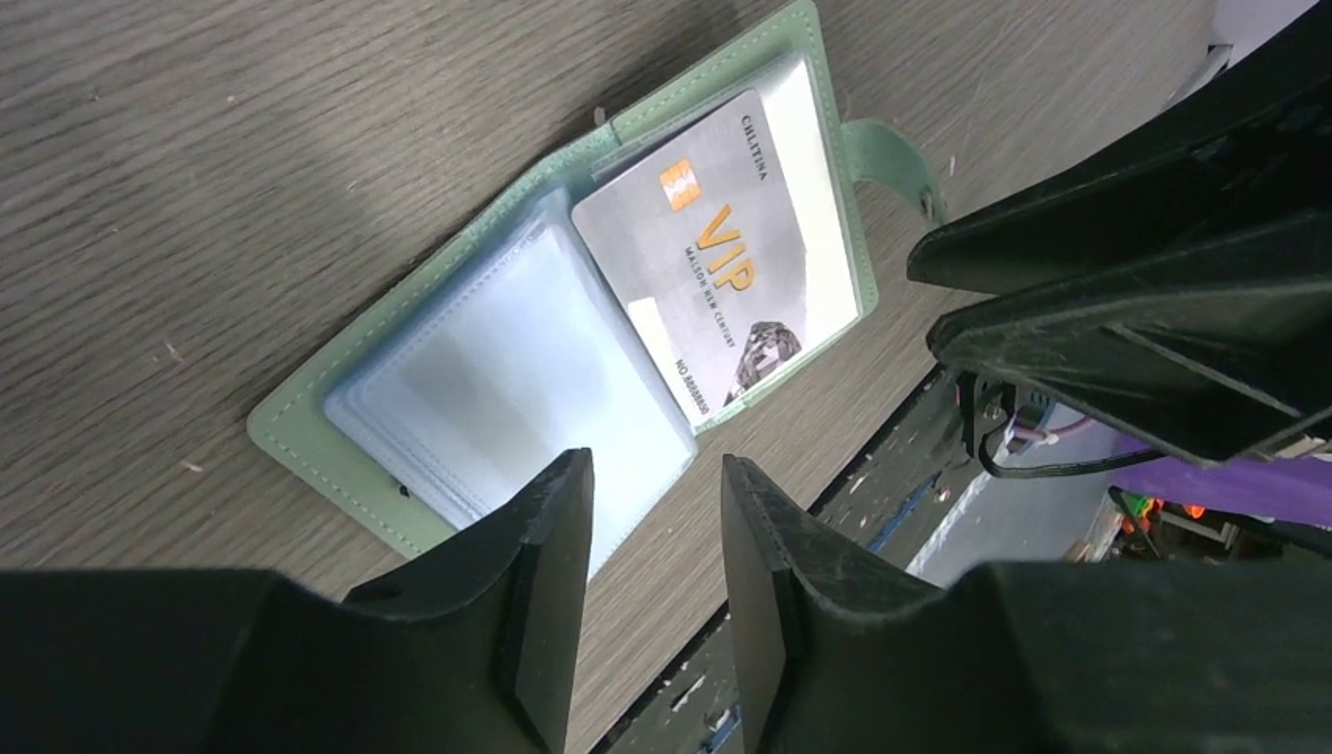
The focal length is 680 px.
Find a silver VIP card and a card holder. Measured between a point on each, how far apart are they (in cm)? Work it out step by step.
Silver VIP card: at (687, 226), depth ≈ 16.9 cm
Card holder: at (311, 446), depth ≈ 13.9 cm
Gap in the image plane ≈ 9.4 cm
Depth gap = 16.9 - 13.9 = 3.0 cm
Distance = √(gap in the image plane² + depth gap²) = √(9.4² + 3.0²) = 9.9 cm
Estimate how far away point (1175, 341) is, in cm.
15.0
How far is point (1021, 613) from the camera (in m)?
0.03
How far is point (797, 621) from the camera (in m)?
0.06
